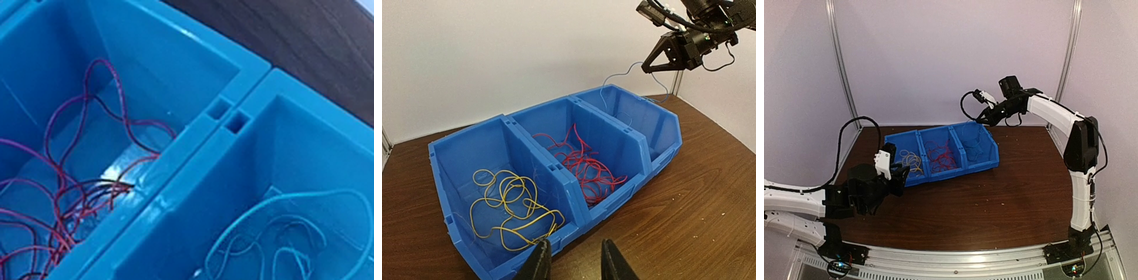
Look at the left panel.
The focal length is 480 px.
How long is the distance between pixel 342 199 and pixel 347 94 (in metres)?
0.122

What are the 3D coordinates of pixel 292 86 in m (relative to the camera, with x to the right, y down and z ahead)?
(0.051, -0.026, 0.228)

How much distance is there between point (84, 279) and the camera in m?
0.197

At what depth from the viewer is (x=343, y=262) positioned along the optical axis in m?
0.291

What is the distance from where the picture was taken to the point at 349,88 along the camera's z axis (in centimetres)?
35.6

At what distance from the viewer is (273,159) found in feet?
0.922

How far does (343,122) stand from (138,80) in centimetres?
16.1

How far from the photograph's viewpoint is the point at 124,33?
298 mm

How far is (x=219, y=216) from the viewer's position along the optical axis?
0.882ft

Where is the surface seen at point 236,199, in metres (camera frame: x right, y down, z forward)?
(0.029, 0.034, 0.275)

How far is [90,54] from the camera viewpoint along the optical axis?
13.32 inches

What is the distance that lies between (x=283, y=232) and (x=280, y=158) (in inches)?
2.31

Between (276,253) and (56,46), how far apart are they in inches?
7.83

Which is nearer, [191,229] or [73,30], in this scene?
[191,229]

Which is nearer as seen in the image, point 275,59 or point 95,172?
point 95,172

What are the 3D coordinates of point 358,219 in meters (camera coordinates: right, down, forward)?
(0.098, 0.045, 0.262)

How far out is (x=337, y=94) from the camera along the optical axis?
0.355 m

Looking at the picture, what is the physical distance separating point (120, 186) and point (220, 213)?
9.3 centimetres

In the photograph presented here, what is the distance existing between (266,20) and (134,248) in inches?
10.21

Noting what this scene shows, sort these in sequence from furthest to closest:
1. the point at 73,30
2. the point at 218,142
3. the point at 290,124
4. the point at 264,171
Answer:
the point at 73,30
the point at 264,171
the point at 290,124
the point at 218,142

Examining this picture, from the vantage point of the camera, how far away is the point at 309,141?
239 mm

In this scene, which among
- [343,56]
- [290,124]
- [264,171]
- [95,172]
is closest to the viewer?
[290,124]
